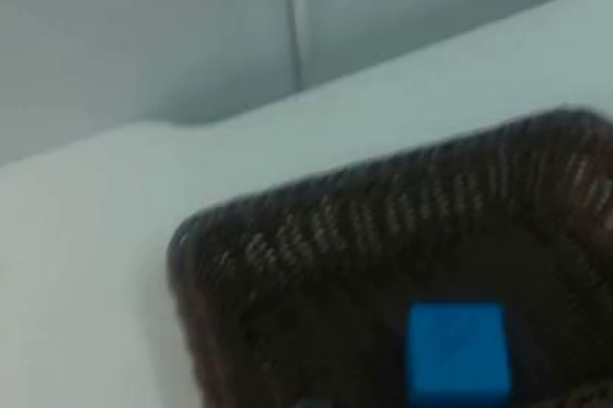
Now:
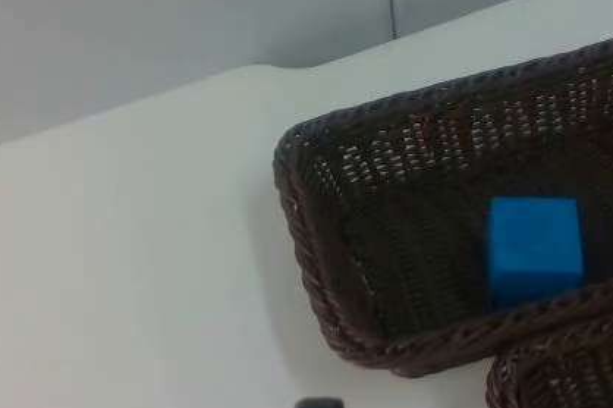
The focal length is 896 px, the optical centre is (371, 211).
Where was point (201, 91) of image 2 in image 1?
[86, 154]
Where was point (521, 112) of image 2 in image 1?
[439, 192]
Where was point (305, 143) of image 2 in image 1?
[203, 237]
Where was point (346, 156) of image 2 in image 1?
[251, 244]
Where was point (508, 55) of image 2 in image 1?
[423, 113]
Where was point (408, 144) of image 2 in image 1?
[319, 228]
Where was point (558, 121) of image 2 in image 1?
[478, 198]
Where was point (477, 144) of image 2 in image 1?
[393, 225]
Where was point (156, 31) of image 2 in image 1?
[31, 92]
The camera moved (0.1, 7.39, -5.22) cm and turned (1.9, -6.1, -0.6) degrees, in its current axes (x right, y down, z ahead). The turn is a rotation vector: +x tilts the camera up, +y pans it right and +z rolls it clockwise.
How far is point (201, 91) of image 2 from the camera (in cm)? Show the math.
Same point in image 1: (86, 154)
Lens distortion: small
Without the rotation = (86, 154) rotated by (-1.9, 6.1, 0.6) degrees = (189, 183)
Parallax in y = 183 - 91 = 92 px
Pixels from centre = 183 - 211 = -28 px
Depth = (focal length · move down - pixels from centre · move ahead) / parallax = (896 · 7.39 - (-28) · (-5.22)) / 92 = (6621.44 - 146.16) / 92 = 6475.28 / 92 = 70.4 cm
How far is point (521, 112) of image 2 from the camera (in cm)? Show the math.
Same point in image 1: (439, 192)
Lens distortion: small
Without the rotation = (439, 192) rotated by (-1.9, 6.1, 0.6) degrees = (536, 223)
Parallax in y = 223 - 112 = 111 px
Pixels from centre = 223 - 211 = 12 px
Depth = (focal length · move down - pixels from centre · move ahead) / parallax = (896 · 7.39 - 12 · (-5.22)) / 111 = (6621.44 - (-62.64)) / 111 = 6684.08 / 111 = 60.2 cm
